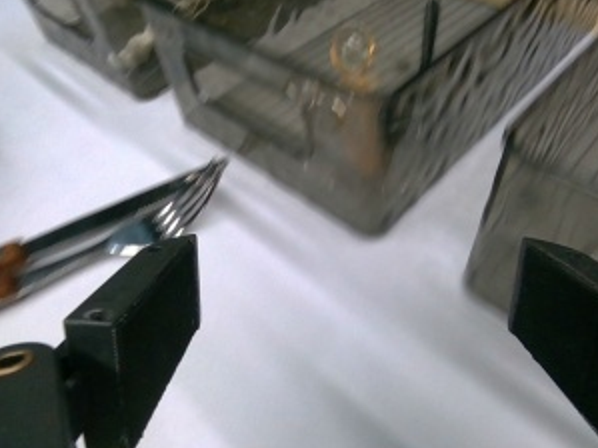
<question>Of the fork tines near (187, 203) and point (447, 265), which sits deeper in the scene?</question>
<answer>The fork tines near (187, 203)</answer>
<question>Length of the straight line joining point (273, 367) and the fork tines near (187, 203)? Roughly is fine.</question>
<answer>About 4 in</answer>
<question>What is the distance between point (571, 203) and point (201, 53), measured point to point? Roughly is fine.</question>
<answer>About 6 in</answer>
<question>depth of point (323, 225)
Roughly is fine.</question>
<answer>About 8 in</answer>
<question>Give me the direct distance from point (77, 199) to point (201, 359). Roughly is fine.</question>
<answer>About 5 in</answer>
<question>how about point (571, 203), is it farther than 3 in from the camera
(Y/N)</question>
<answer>Y</answer>
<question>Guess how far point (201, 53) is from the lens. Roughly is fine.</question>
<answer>About 8 in</answer>
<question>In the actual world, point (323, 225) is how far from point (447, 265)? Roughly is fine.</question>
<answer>About 2 in</answer>
